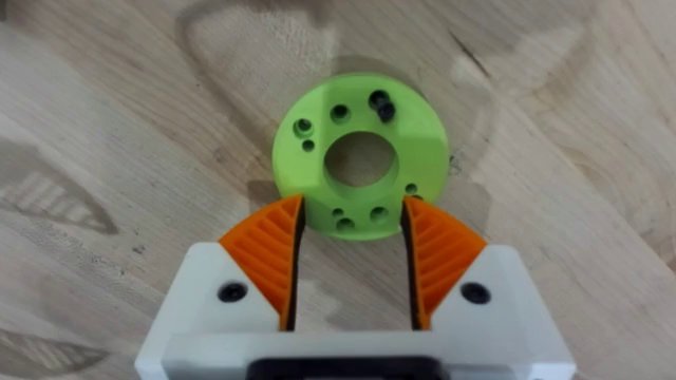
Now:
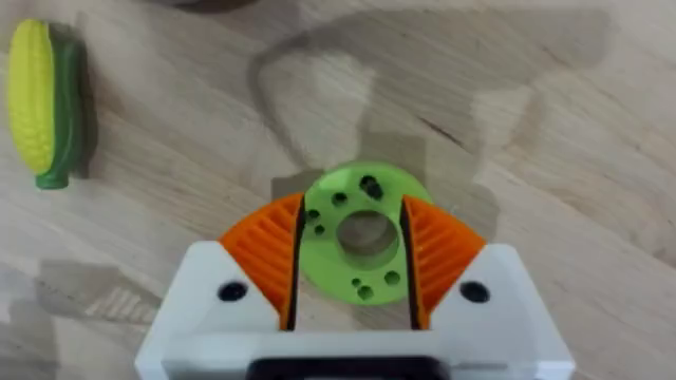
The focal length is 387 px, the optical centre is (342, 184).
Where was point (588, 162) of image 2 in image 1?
[614, 126]
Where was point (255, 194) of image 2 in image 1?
[232, 88]
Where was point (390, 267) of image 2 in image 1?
[379, 201]
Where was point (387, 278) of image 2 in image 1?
[373, 213]
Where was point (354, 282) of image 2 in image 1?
[335, 212]
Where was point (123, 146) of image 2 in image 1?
out of view
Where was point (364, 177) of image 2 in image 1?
[375, 92]
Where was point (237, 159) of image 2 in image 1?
[216, 38]
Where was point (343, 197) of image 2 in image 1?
[345, 112]
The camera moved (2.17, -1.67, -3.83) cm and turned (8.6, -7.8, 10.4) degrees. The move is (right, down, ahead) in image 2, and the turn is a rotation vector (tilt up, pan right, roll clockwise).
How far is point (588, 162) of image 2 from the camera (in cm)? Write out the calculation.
Match in image 1: (614, 126)
Lens distortion: small
With the camera's turn undone = (614, 126) rotated by (-8.6, 7.8, -10.4) degrees = (682, 124)
Parallax in x = 682 − 588 = 94 px
Pixels from centre = 682 − 342 = 340 px
Depth = (focal length × move right − pixels from centre × move ahead) / parallax = (387 × 2.17 − 340 × (-3.83)) / 94 = (839.79 − (-1302.2)) / 94 = 2141.99 / 94 = 22.8 cm
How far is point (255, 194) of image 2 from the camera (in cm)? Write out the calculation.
Match in image 1: (232, 88)
Lens distortion: small
With the camera's turn undone = (232, 88) rotated by (-8.6, 7.8, -10.4) degrees = (279, 165)
Parallax in y = 165 − 194 = -29 px
Pixels from centre = 165 − 184 = -19 px
Depth = (focal length × move down − pixels from centre × move ahead) / parallax = (387 × (-1.67) − (-19) × (-3.83)) / (-29) = (-646.29 − 72.77) / (-29) = -719.06 / (-29) = 24.8 cm
